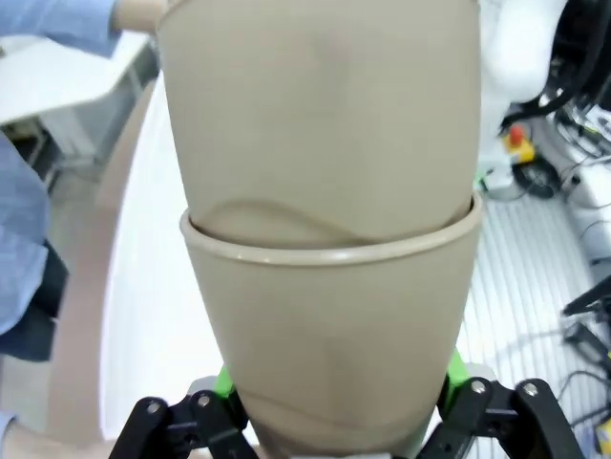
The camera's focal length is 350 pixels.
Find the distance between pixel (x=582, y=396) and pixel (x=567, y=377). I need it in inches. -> 2.5 inches
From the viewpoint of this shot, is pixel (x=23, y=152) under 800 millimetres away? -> no
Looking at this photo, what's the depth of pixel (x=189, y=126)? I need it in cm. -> 6.4 centimetres
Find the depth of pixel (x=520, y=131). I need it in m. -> 0.752 metres
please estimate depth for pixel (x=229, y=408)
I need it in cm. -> 9.8 centimetres
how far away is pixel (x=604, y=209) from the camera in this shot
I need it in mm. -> 627 millimetres
